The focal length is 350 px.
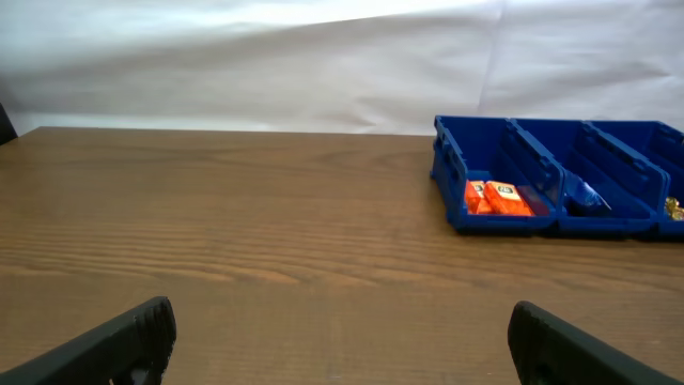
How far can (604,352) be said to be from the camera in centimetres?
6.6

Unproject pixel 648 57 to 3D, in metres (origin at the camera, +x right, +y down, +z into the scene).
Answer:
(0.478, -0.207, 0.523)

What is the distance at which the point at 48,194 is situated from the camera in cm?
43.3

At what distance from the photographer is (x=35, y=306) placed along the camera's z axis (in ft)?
0.95

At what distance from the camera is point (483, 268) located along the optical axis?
0.34 metres

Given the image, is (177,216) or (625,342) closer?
(625,342)

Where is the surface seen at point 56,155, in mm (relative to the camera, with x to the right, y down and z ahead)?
(-423, -58, 522)

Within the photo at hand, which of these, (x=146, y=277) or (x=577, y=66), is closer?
(x=146, y=277)

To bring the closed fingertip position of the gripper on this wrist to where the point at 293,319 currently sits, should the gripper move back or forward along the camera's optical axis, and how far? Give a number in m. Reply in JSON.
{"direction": "forward", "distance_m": 0.188}

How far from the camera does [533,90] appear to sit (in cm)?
55.2

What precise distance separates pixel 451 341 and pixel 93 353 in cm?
25.8

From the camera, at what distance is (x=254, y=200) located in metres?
0.43

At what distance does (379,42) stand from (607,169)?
0.34 meters

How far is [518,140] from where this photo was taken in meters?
0.42

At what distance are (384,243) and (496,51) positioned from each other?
365 millimetres

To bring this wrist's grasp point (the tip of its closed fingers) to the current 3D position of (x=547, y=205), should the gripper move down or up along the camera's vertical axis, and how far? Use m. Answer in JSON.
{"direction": "up", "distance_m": 0.023}

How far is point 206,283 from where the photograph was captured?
1.033 feet

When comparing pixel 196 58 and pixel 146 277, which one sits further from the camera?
pixel 196 58

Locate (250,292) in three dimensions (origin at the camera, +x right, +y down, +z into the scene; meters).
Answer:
(-0.075, 0.088, 0.308)

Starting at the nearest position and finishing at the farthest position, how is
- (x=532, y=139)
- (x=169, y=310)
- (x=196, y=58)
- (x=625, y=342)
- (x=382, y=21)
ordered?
(x=169, y=310)
(x=625, y=342)
(x=532, y=139)
(x=382, y=21)
(x=196, y=58)

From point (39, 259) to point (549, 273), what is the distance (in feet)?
1.64

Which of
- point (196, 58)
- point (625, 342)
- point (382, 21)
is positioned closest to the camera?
point (625, 342)

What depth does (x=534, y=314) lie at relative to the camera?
82 mm

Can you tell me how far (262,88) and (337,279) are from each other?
376 mm

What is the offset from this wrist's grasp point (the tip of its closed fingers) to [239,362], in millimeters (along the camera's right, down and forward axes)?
(-70, 88, 157)

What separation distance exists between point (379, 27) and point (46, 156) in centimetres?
53.8

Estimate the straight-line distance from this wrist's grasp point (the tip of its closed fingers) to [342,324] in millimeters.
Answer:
198
